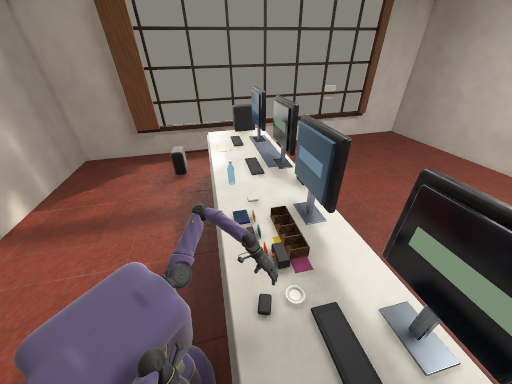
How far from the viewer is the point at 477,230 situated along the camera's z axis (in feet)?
2.096

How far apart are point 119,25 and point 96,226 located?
10.540 feet

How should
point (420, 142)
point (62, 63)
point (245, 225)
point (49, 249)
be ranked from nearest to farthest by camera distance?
1. point (245, 225)
2. point (49, 249)
3. point (62, 63)
4. point (420, 142)

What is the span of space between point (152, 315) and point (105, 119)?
4.843 m

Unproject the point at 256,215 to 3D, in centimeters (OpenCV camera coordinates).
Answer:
(0.4, 19.7, 174.7)

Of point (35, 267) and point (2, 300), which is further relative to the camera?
point (35, 267)

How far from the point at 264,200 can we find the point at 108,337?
56.63 inches

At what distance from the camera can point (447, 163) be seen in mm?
4155

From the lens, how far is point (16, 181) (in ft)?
9.553

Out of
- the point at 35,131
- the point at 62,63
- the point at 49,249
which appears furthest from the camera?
the point at 62,63

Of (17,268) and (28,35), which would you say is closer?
(17,268)

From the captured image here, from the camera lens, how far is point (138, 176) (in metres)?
3.924

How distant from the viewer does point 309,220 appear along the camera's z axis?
65.55 inches

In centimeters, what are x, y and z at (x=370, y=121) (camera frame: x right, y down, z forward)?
(310.8, -191.4, 565.4)

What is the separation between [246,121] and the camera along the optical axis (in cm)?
363.4

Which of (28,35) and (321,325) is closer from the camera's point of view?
(321,325)

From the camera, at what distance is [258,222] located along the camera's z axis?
5.490ft

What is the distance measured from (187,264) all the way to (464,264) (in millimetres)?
1006

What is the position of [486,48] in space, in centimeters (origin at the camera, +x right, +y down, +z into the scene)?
(415.9, -258.9, 375.9)

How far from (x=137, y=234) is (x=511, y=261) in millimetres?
3031

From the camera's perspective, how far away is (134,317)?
695 millimetres

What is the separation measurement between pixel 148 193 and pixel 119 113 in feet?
6.828

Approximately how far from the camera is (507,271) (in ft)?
1.914
